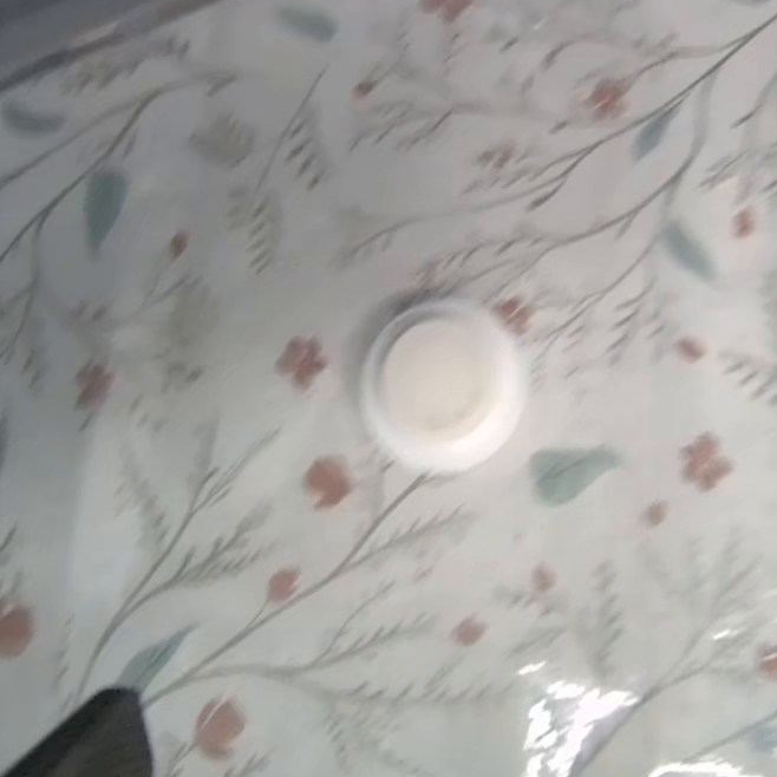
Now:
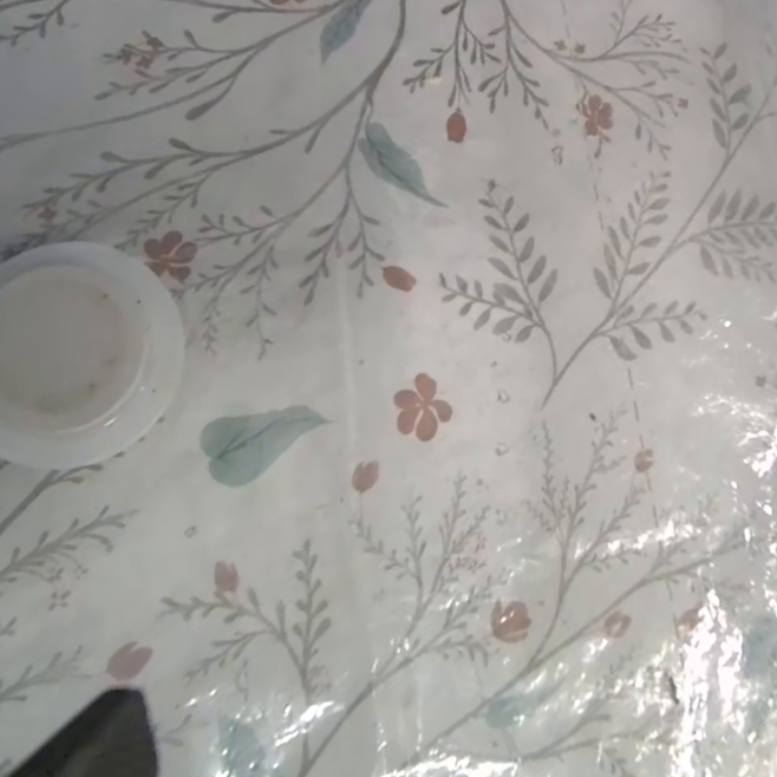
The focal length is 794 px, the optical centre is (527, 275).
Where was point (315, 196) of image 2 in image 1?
[624, 275]
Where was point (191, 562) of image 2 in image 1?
[517, 562]
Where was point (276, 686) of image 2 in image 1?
[580, 674]
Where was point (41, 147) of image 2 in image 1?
[425, 226]
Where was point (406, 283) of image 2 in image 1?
[695, 355]
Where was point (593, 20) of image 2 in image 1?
out of view
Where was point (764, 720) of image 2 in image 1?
out of view
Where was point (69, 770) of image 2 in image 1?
on the gripper
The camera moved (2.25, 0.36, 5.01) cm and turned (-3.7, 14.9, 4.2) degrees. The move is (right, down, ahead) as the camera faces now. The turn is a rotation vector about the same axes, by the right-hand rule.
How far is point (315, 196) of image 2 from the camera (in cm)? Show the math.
Same point in image 1: (624, 275)
Lens distortion: small
Without the rotation = (624, 275) rotated by (3.7, -14.9, -4.2) degrees = (414, 224)
Shift in x = 414 - 315 = 99 px
Pixels from centre = 414 - 527 = -113 px
Depth = (focal length * move right - pixels from centre * move ahead) / shift = (794 * 2.25 - (-113) * 5.01) / 99 = (1786.5 - (-566.13)) / 99 = 2352.63 / 99 = 23.8 cm
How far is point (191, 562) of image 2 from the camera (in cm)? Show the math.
Same point in image 1: (517, 562)
Lens distortion: small, but non-square pixels can throw off triangulation
Estimated depth: about 20.5 cm
